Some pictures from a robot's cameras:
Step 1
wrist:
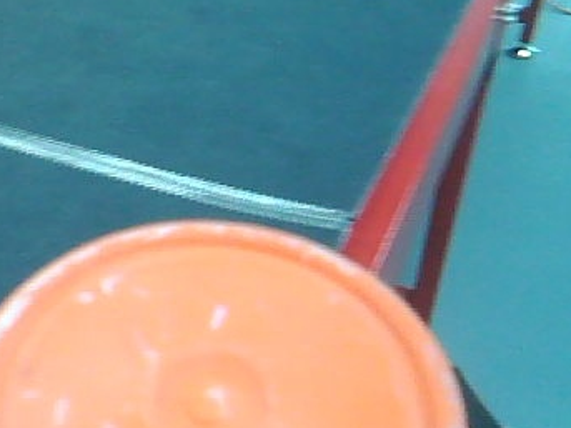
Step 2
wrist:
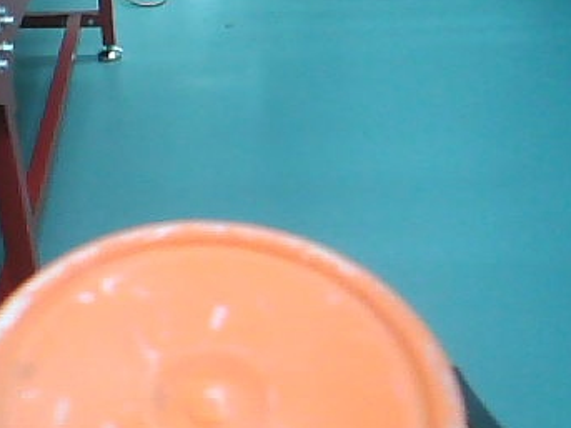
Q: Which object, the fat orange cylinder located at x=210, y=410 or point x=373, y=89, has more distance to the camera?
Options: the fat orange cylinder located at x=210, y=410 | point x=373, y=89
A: point x=373, y=89
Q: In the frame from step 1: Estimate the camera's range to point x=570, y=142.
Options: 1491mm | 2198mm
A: 2198mm
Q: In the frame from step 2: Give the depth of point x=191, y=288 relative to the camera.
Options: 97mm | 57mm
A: 97mm
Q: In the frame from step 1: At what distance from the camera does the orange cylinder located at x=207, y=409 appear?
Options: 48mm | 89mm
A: 89mm
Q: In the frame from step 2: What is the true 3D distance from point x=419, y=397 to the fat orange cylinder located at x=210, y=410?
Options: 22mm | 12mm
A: 22mm
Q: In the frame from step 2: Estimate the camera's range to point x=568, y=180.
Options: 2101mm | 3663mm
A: 2101mm
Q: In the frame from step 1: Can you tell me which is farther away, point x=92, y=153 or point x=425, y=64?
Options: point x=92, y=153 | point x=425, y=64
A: point x=425, y=64
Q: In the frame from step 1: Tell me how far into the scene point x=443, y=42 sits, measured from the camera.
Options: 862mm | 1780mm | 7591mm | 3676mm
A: 862mm
